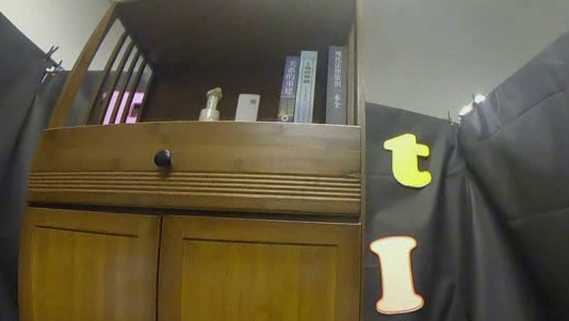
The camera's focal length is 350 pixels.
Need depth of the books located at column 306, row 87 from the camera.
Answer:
Depth: 67.9 centimetres.
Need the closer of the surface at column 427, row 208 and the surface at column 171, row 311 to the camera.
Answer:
The surface at column 171, row 311 is closest.
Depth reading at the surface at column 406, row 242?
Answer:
109.8 centimetres or so.
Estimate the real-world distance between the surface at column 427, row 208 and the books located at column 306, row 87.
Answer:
The distance is about 77.9 centimetres.
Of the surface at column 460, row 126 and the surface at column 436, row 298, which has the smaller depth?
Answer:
the surface at column 436, row 298
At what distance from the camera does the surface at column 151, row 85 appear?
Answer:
89.5 centimetres or so.
